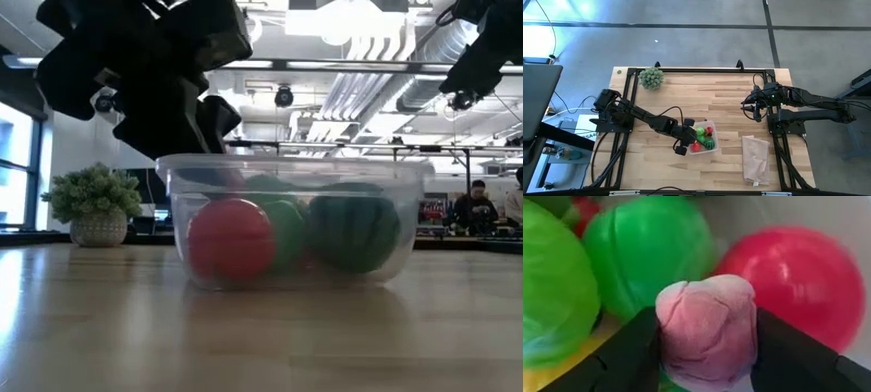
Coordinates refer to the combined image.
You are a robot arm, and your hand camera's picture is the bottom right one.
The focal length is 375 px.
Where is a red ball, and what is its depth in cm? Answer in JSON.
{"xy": [801, 285], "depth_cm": 12.0}
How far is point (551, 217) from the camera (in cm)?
11.1
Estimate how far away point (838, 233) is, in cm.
17.0
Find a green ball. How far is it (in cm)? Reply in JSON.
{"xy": [645, 248], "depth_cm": 11.5}
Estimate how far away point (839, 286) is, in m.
0.12
